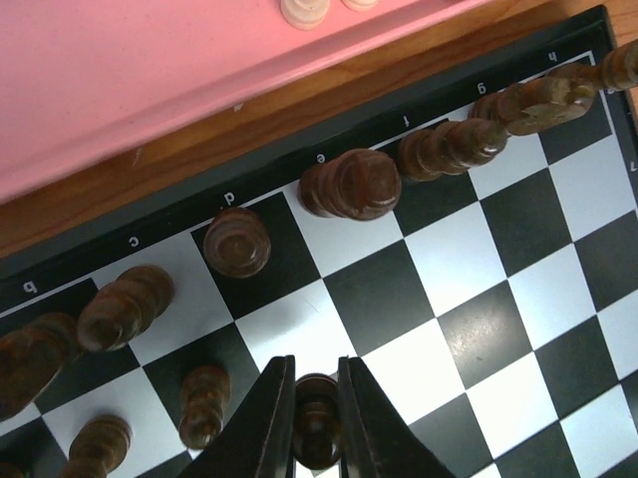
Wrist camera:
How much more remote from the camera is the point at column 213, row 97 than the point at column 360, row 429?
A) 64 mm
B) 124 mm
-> A
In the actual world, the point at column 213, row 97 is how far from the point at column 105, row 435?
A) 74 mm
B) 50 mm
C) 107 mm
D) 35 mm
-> C
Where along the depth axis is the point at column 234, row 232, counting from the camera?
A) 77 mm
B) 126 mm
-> A
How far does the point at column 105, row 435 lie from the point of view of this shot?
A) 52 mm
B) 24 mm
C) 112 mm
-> C
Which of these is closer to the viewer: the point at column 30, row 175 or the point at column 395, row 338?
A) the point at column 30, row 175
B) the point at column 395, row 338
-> A
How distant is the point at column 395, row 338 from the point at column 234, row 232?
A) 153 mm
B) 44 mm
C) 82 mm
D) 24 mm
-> C
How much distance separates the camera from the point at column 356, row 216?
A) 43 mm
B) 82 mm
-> B
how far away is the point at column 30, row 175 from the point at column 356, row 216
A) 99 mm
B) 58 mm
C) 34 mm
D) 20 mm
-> A
